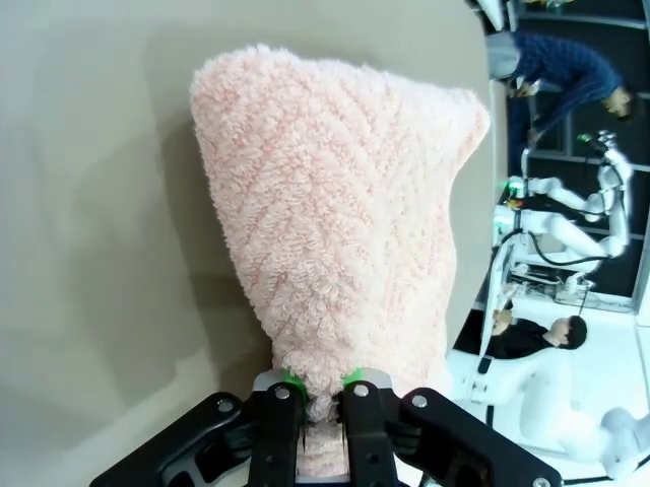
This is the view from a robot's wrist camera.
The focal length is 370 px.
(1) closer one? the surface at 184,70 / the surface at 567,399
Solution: the surface at 184,70
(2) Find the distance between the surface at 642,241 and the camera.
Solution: 131.9 inches
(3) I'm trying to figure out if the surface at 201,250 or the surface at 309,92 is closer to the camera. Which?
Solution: the surface at 309,92
